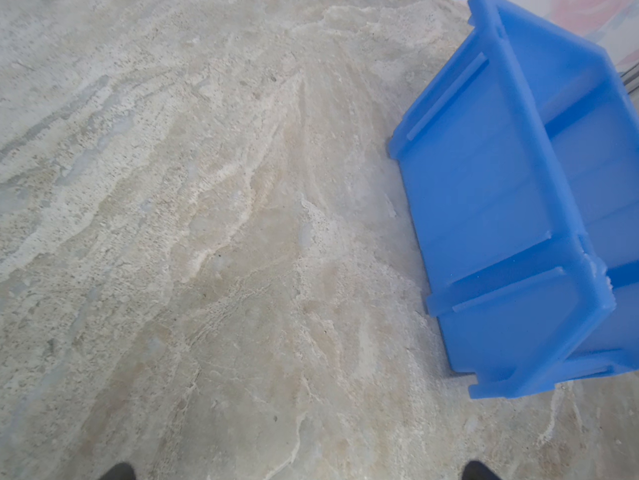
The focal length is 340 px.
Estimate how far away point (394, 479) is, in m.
0.208
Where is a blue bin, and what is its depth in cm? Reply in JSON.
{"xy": [571, 274], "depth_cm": 16.6}
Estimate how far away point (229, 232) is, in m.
0.215
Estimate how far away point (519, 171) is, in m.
0.193
